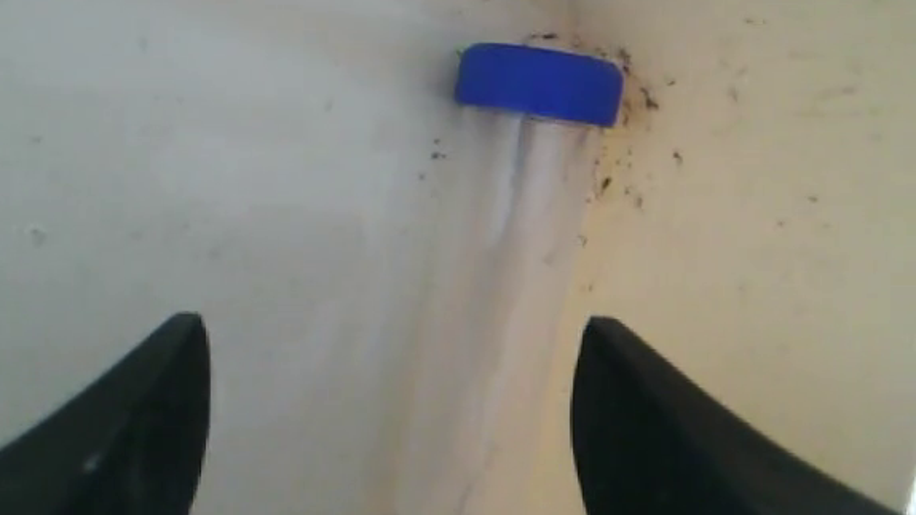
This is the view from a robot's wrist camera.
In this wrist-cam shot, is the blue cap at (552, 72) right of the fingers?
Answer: yes
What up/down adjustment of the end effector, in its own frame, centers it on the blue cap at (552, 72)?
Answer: You need 3.6 centimeters up.
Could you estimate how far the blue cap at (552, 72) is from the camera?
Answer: Roughly 14.9 centimeters from the viewpoint.
